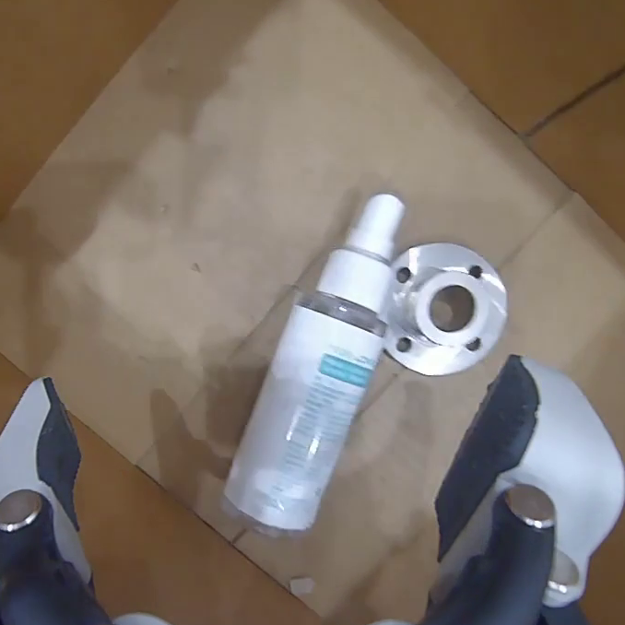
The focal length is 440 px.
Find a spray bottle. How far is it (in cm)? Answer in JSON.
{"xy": [330, 345], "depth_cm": 16.1}
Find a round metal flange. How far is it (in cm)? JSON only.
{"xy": [449, 300], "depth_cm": 18.6}
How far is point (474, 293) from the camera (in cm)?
18.2
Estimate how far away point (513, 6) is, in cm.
12.5
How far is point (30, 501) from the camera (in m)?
0.08
